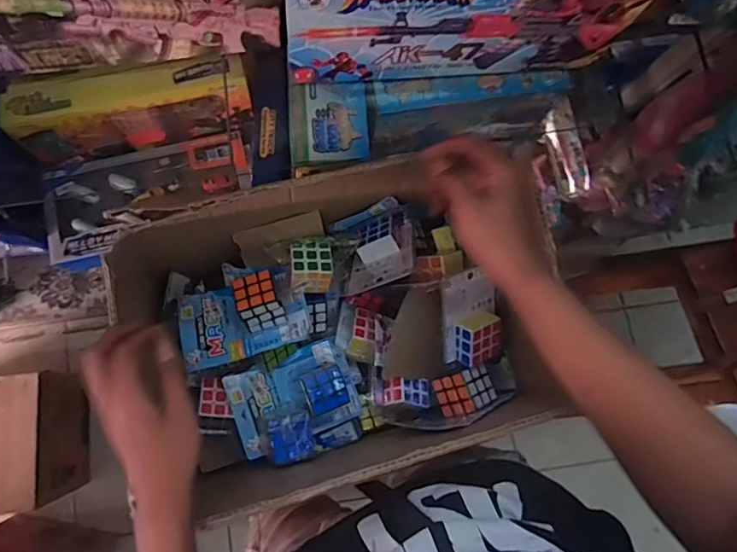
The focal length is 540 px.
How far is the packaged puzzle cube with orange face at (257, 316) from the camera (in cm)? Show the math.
Edge pixels: (179, 339), (305, 297)
Real size ≈ 17.1 cm
Apparent size = √((305 − 179)² + (339 − 297)²) = 133 px
Distance from the camera = focal length × real size ÷ apparent size = 540 × 17.1 ÷ 133 = 69.4 cm
